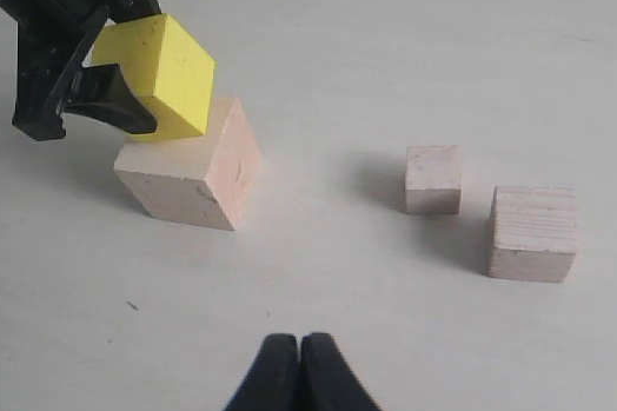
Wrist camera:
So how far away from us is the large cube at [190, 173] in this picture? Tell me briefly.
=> Close to 428 mm.
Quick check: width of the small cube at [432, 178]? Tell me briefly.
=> 40 mm or so.
